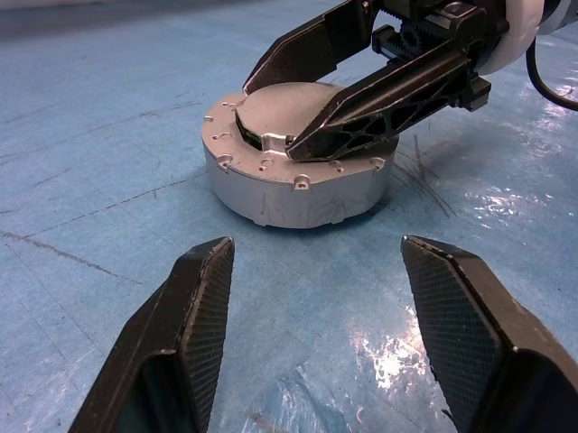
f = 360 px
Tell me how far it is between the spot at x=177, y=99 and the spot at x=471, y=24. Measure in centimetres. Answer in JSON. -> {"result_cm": 20.8}
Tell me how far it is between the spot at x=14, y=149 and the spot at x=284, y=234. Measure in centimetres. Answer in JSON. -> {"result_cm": 17.6}
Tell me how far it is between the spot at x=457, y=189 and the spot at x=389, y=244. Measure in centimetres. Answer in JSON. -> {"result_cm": 6.5}
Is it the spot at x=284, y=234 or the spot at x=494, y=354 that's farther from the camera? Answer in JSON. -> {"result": "spot at x=284, y=234"}
